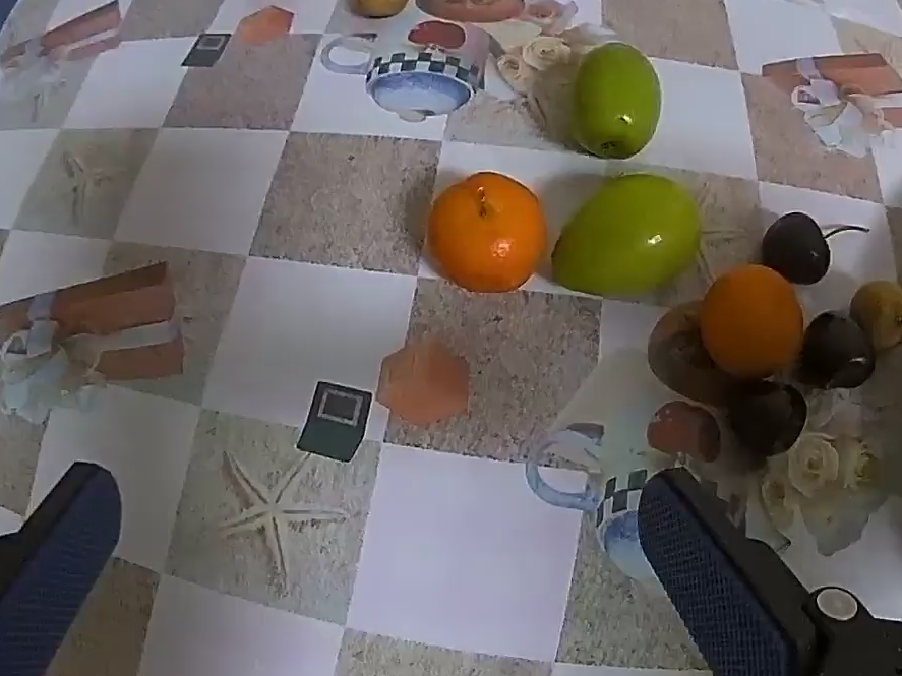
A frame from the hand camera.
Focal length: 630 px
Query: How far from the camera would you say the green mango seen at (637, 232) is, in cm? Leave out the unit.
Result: 18.5
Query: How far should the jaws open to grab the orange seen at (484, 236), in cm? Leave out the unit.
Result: 3.9
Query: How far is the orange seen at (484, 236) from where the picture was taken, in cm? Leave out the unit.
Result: 19.3
